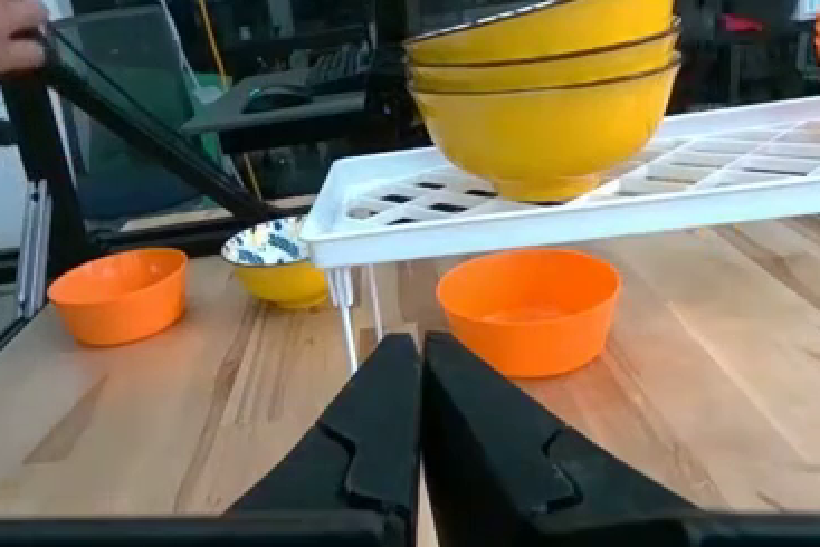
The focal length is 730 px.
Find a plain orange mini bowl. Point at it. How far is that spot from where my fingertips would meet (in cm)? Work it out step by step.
Where the fingertips would meet: at (427, 362), depth ≈ 10.9 cm
Plain orange mini bowl: at (126, 306), depth ≈ 58.4 cm
Forward = object depth - fingertip depth = 58.4 - 10.9 = 47.5 cm
Right of the fingertips ≈ -19.6 cm
Down from the fingertips ≈ 3.6 cm
Straight-line distance = √(forward² + right² + down²) = √(47.5² + (-19.6)² + 3.6²) = 51.5 cm
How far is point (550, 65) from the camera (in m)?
0.270
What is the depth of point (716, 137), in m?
0.389
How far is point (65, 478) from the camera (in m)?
0.431
